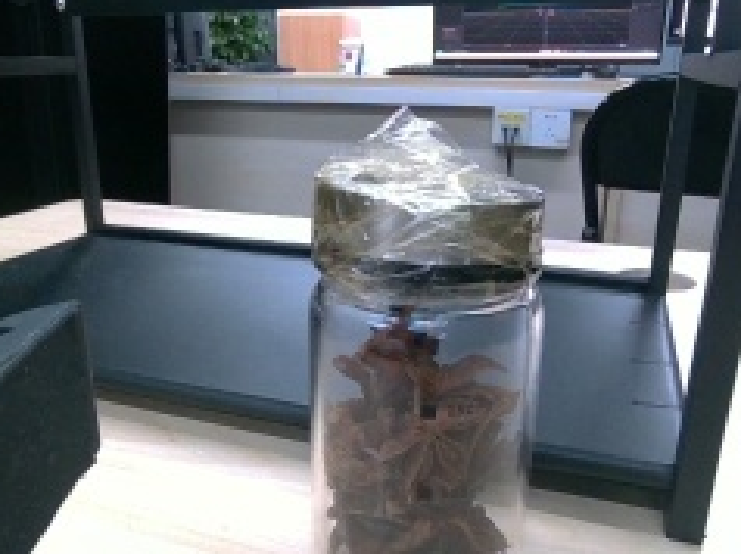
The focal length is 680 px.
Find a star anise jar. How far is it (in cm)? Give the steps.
Location: (428, 319)
Edges: (312, 367), (533, 367)
Size in pixels = 533 - 312 = 221 px
True size ≈ 6.2 cm
Distance = focal length · true size / size in pixels = 680 · 6.2 / 221 = 19.1 cm
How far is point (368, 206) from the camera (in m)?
0.172
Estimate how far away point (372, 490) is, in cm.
19.3
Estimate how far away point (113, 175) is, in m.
1.457
